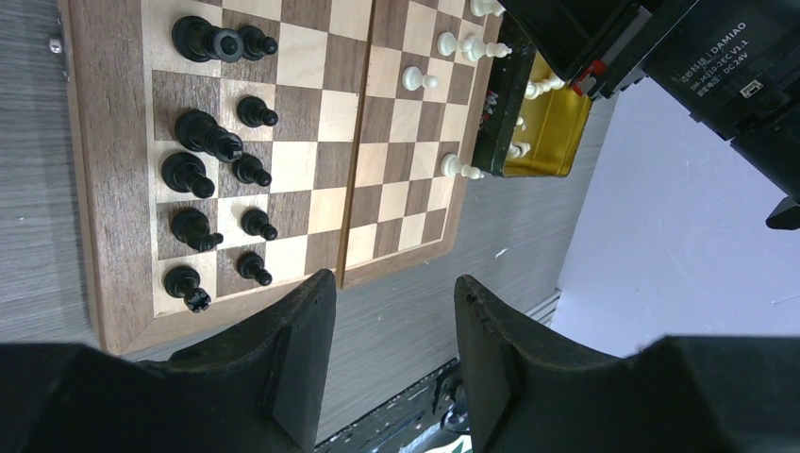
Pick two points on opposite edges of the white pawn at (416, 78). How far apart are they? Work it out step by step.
Physical size ≈ 2.3 cm
Edges: (402, 78), (436, 78)
Apparent size = 436 - 402 = 34 px
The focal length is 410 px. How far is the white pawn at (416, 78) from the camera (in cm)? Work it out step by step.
Depth = focal length * physical size / apparent size = 410 * 2.3 / 34 = 27.7 cm
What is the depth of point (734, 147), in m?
0.193
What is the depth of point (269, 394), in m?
0.074
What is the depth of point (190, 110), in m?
0.190
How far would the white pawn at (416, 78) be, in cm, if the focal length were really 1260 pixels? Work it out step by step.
Depth = focal length * physical size / apparent size = 1260 * 2.3 / 34 = 85.2 cm
